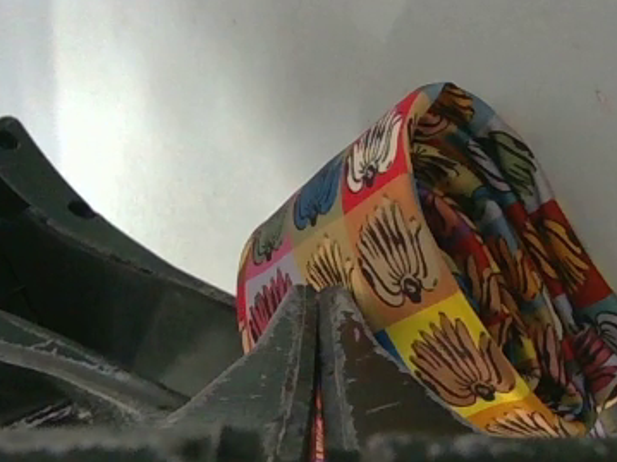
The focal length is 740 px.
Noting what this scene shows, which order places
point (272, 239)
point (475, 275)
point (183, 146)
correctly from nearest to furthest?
point (475, 275) < point (272, 239) < point (183, 146)

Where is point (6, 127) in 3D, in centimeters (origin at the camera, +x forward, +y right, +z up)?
(22.4, -9.2, 3.1)

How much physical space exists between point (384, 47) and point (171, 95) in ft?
0.40

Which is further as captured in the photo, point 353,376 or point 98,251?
point 98,251

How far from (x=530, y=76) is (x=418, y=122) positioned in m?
0.03

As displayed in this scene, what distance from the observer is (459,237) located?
0.14 metres

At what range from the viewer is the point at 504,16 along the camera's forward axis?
151 mm

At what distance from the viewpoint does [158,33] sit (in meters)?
0.27

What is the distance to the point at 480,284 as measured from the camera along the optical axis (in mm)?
142

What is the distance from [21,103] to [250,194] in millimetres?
235

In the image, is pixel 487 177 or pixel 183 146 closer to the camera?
pixel 487 177

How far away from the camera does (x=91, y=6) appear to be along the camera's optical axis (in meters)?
0.31

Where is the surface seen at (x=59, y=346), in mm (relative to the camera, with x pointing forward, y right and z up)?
(162, -54, -25)

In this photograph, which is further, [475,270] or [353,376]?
[475,270]

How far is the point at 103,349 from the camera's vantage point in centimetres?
19.7

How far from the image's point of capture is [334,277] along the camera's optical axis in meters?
0.15

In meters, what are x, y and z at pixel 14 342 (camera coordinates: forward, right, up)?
(0.160, -0.063, -0.024)

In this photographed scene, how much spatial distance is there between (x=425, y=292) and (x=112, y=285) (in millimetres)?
96

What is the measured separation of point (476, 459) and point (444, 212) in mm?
113

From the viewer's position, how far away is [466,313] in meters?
0.13

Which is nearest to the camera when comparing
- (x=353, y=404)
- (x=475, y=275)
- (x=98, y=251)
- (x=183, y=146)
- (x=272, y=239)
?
(x=353, y=404)

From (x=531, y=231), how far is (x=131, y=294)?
10.3 centimetres

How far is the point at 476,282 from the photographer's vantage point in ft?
0.47
